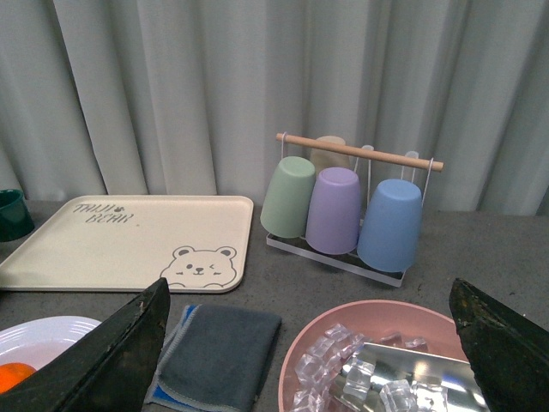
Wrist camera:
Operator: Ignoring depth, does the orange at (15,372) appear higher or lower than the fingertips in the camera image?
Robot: lower
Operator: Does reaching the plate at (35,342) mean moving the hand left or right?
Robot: left
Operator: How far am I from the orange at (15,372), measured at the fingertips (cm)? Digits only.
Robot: 38.9
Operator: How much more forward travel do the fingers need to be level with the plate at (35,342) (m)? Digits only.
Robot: 0.196
